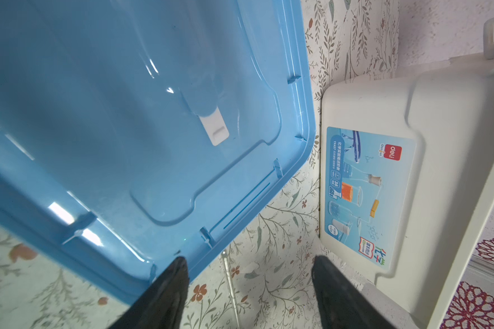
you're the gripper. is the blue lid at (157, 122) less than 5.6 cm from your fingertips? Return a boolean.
False

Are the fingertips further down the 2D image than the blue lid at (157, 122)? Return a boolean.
True

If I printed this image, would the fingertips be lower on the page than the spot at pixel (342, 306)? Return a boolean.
False

